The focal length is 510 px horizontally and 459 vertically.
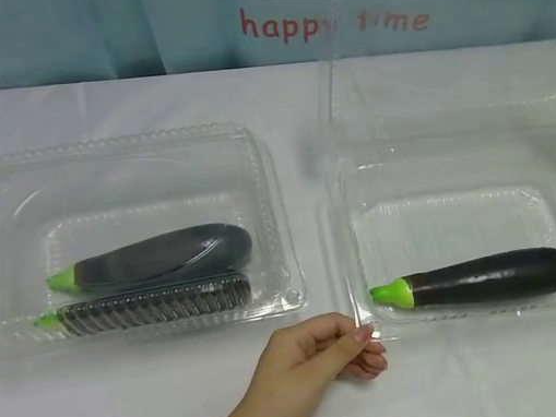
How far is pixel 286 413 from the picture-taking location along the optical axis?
0.956 ft

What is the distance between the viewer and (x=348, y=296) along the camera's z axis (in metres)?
0.41

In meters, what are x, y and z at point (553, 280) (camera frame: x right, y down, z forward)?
(0.218, 0.063, 0.383)

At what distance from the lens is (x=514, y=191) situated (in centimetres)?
46.0

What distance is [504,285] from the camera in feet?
1.27

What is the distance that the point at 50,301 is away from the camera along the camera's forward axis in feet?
1.32

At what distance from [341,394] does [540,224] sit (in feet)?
0.80

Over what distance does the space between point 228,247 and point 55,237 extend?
0.516 feet

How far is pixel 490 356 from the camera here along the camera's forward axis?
382 millimetres

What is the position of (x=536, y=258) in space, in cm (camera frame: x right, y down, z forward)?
(20.3, 4.3, 38.5)

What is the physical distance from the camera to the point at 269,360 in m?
0.32

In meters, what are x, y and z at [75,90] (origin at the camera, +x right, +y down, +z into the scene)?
(-0.203, -0.130, 0.548)

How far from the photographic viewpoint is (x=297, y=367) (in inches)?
12.06

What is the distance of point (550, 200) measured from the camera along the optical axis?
0.45m

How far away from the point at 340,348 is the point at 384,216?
173mm
